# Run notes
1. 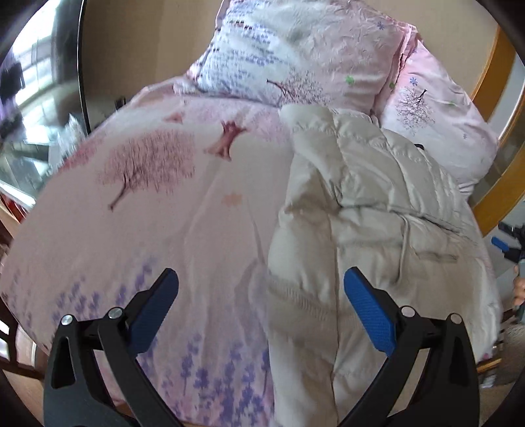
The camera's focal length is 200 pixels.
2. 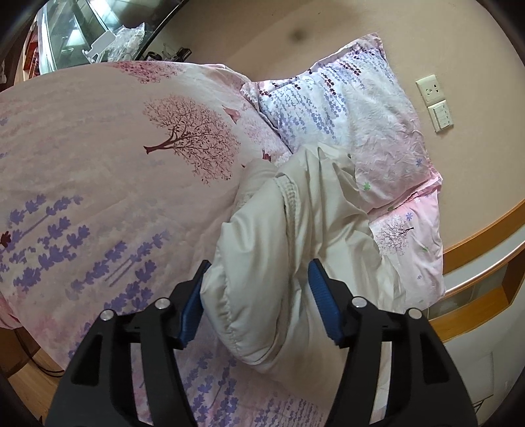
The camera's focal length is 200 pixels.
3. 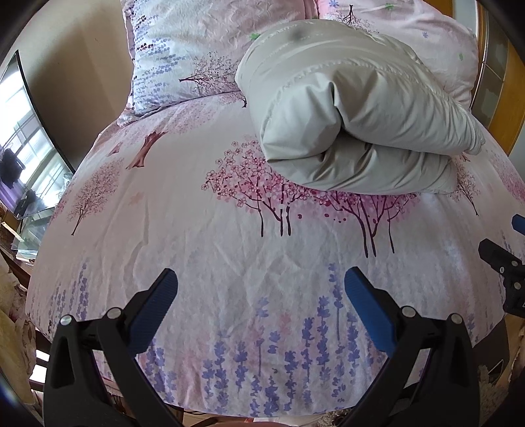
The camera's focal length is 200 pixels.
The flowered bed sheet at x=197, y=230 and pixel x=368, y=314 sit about 15.7cm from each other.
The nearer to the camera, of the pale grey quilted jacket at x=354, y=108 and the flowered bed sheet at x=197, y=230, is the pale grey quilted jacket.
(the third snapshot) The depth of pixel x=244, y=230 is 17.9cm.
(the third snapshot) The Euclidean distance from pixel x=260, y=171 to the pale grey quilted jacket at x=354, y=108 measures 14.2cm.
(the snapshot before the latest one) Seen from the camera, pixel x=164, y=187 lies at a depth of 14.9cm.
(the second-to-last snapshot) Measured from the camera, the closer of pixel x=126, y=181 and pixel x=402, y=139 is pixel x=126, y=181.
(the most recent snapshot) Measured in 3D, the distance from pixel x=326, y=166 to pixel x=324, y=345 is 12.3cm.
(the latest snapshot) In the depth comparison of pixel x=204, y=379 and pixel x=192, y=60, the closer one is pixel x=204, y=379.
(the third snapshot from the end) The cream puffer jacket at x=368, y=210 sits 18.8cm from the camera.
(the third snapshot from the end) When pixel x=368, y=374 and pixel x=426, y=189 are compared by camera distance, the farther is pixel x=426, y=189.
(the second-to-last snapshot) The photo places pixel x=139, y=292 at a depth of 10.3cm.
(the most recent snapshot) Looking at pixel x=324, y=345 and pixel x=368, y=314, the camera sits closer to pixel x=368, y=314.
